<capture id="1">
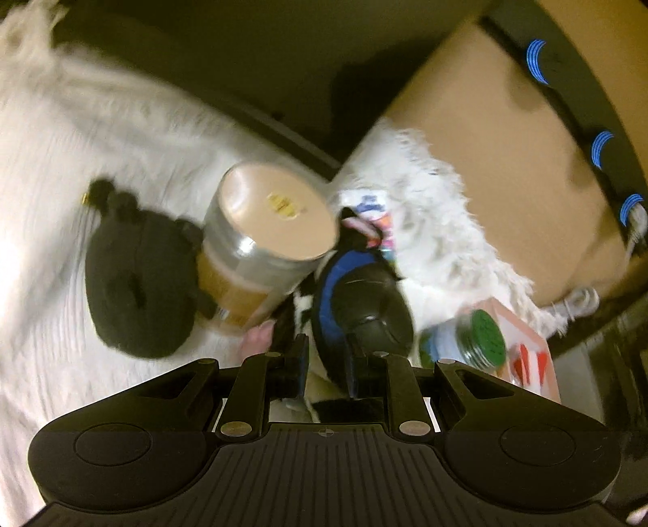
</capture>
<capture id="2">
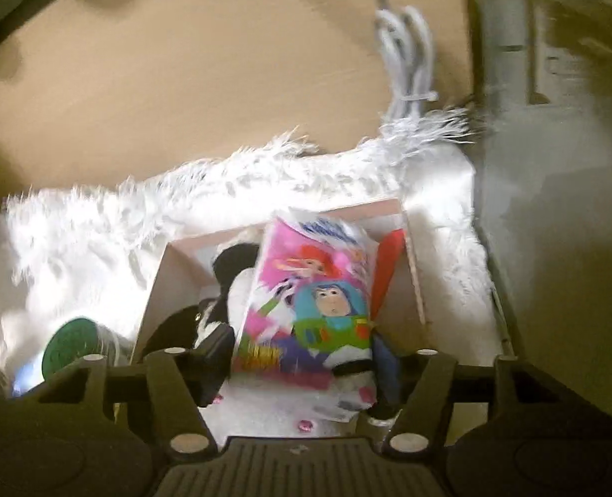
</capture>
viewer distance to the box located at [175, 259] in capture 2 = 0.302 m
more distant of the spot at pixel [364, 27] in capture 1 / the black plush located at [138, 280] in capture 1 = the spot at pixel [364, 27] in capture 1
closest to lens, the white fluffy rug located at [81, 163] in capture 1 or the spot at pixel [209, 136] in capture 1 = the white fluffy rug located at [81, 163] in capture 1
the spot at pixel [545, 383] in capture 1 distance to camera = 0.369 m
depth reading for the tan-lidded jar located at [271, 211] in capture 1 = 0.166 m
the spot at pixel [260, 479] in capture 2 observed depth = 0.049 m
